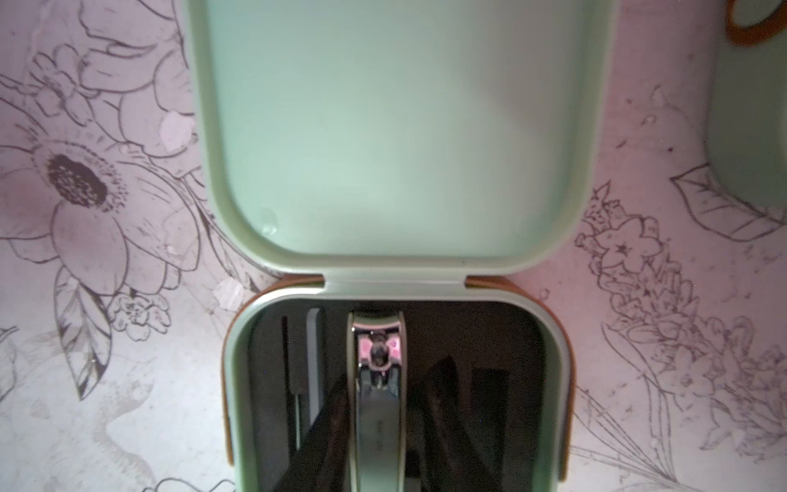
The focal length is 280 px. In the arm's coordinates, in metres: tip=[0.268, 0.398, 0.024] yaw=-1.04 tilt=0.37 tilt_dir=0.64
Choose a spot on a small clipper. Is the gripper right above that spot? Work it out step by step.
Small clipper: at (375, 333)
Where the gripper would land: (389, 397)
Offset right in the image: about -0.004 m
Offset up in the image: about 0.025 m
Image right, in the arm's axes = (cos(yaw), sin(yaw)) = (cos(-1.04), sin(-1.04)) = (0.506, -0.862)
Image up, in the arm's axes = (-sin(yaw), cos(yaw)) = (0.862, 0.506)
Move = offset right * image right + offset up * image up = -0.004 * (0.506, -0.862) + 0.025 * (0.862, 0.506) = (0.020, 0.016) m
Goal = tip + move = (0.268, 0.398) + (0.020, 0.016) = (0.288, 0.414) m
Distance to move = sqrt(0.020^2 + 0.016^2) = 0.026 m
Lined up (within 0.02 m)? 0.026 >= 0.02, so no
